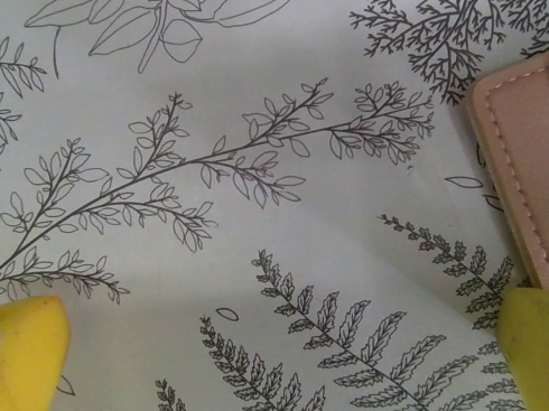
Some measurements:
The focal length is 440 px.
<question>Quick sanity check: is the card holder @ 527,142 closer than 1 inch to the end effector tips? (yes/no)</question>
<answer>no</answer>
